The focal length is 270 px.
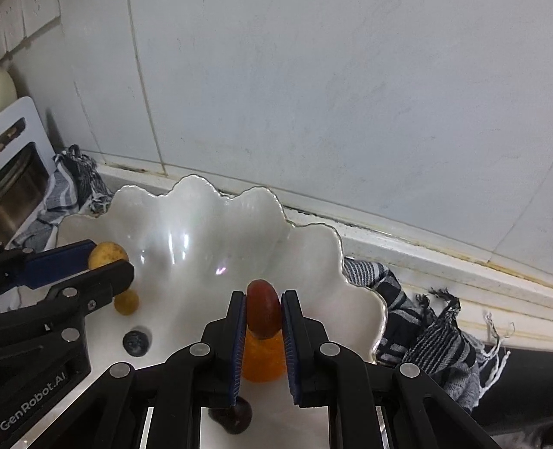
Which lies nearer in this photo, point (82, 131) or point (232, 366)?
point (232, 366)

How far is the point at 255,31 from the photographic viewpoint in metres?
0.137

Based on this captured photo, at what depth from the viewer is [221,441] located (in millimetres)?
139

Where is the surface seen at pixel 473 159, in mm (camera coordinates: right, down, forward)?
(141, -46, 147)

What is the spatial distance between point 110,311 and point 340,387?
0.704 feet

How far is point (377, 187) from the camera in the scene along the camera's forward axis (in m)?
0.197

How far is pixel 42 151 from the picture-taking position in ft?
0.790

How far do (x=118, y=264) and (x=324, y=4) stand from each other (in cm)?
18.6

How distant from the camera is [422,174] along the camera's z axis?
0.173 metres

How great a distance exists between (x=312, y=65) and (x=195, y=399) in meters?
0.178

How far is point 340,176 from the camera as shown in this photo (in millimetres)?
203

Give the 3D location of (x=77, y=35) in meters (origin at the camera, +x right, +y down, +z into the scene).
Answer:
(-0.192, -0.188, 0.153)

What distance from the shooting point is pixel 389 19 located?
0.350 feet

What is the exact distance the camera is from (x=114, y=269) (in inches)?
4.65

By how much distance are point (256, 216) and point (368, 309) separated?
113mm

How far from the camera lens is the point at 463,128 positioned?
0.136 m

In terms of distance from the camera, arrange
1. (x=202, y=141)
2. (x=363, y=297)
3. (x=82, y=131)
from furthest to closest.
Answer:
(x=82, y=131) > (x=202, y=141) > (x=363, y=297)

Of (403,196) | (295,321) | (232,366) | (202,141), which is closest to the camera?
(232,366)

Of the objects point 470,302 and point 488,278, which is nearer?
point 488,278

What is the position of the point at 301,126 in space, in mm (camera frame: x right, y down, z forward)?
(18, -70, 182)

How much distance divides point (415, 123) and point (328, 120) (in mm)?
61

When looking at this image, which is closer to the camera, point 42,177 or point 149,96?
point 149,96

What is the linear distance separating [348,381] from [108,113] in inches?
11.92
